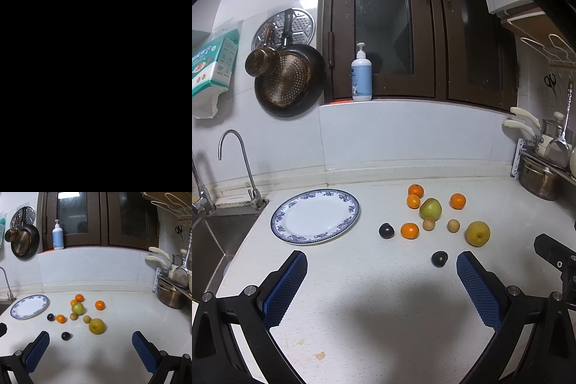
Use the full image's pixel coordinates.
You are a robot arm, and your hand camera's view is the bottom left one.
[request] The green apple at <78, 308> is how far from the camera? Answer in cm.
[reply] 36.8
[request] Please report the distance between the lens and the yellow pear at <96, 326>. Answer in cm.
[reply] 28.5
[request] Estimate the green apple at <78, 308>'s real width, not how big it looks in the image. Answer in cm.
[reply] 4.7
